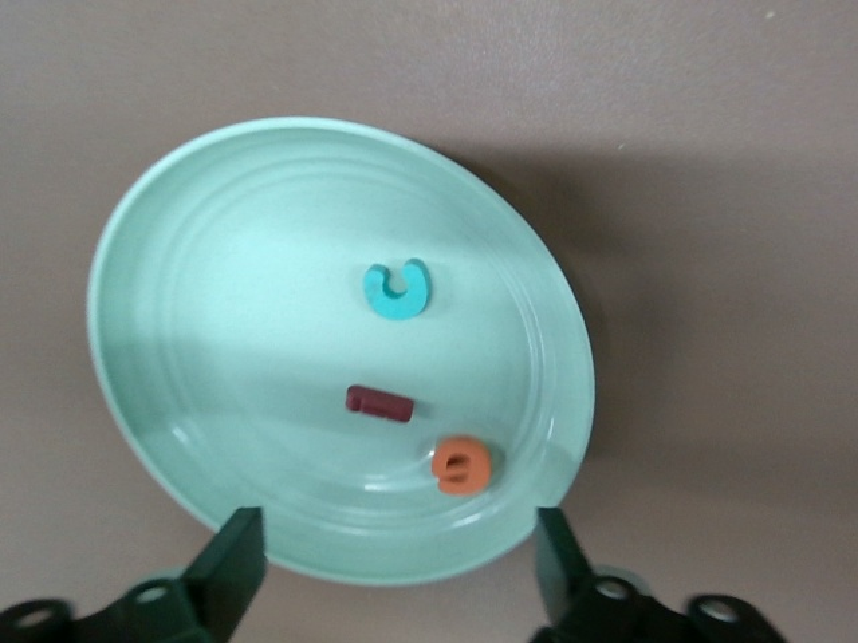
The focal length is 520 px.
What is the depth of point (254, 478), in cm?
24.1
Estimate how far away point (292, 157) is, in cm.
17.3
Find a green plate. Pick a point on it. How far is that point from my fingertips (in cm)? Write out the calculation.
Where the fingertips would meet: at (400, 523), depth ~ 16.4 cm
Green plate: at (162, 241), depth ~ 19.3 cm
Forward = object depth - fingertip depth = 19.3 - 16.4 = 2.9 cm
Right of the fingertips ~ -9.1 cm
Down from the fingertips ~ -9.4 cm
Total distance = sqrt(forward**2 + right**2 + down**2) = sqrt(2.9**2 + (-9.1)**2 + (-9.4)**2) = 13.4 cm
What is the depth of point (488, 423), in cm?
21.0
